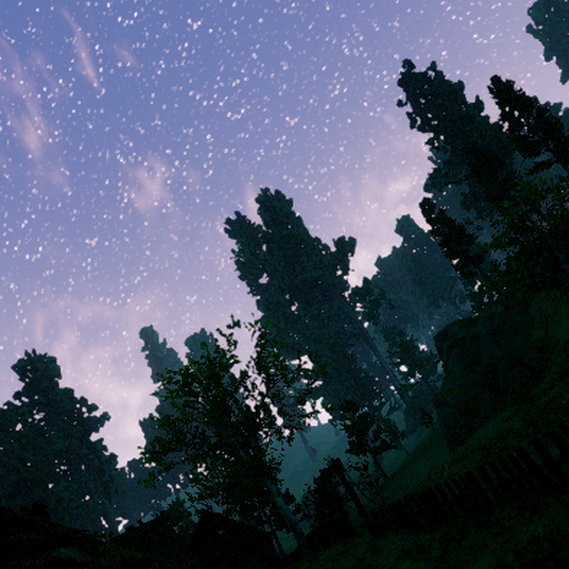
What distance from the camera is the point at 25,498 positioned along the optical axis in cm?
7397

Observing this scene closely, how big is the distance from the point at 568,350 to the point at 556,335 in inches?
271

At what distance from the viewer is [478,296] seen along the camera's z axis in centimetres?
6869

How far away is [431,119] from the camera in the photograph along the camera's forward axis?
77.1 meters

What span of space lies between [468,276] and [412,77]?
126 feet

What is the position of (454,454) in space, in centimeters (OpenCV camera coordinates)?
(1393, 1386, 3519)

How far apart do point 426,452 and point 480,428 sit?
16756mm

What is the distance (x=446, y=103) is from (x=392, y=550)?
72159 mm

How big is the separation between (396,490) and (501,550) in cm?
3661

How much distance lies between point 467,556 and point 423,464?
128 feet

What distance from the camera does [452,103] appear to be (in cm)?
7634

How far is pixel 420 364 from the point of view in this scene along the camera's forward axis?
7360 centimetres

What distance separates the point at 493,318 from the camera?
167ft

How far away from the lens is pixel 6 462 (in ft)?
250

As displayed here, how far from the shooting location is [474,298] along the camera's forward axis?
6852 centimetres

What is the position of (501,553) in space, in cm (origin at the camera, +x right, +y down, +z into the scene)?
(522, 643, 996)

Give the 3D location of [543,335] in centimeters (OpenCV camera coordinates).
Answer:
(2459, 497, 4167)

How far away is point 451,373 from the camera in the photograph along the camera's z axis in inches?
2061
